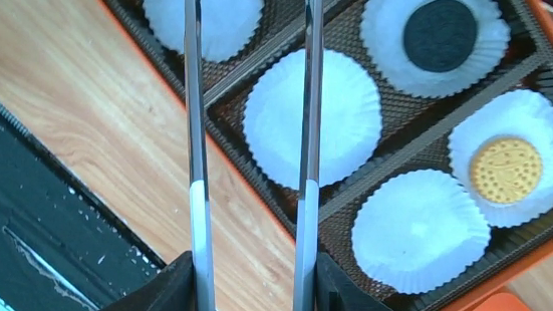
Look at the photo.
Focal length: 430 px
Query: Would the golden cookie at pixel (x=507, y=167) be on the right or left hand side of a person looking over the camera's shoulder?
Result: right
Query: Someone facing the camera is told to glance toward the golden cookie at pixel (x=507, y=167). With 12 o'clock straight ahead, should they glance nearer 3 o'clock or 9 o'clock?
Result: 9 o'clock
